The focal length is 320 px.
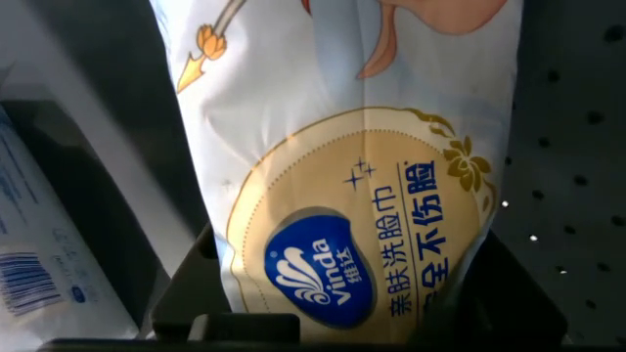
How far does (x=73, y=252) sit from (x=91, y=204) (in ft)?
0.211

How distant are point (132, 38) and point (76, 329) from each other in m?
0.236

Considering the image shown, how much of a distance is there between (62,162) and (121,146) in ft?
0.141

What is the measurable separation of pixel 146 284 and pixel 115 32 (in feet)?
0.705

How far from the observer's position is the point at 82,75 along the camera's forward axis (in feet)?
0.861

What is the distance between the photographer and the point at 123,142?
0.835 feet

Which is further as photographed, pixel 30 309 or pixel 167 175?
pixel 167 175

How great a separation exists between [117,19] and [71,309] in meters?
0.246

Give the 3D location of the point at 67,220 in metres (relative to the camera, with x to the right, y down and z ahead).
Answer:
(-0.154, 0.029, 0.201)

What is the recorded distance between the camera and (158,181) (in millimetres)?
251

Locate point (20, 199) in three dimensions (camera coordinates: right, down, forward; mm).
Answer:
(-152, 13, 166)

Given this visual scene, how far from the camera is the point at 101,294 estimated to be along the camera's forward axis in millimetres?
186

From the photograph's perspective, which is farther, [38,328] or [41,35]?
[41,35]

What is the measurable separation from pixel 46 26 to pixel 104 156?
125 mm

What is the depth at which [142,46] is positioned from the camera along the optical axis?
0.279 metres

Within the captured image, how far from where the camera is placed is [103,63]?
0.268 m

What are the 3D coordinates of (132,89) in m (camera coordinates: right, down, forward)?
(-0.150, -0.071, 0.267)

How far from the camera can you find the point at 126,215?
0.240m

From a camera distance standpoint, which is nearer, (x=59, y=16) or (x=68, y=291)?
(x=68, y=291)

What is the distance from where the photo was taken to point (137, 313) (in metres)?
0.222

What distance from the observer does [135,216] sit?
241mm
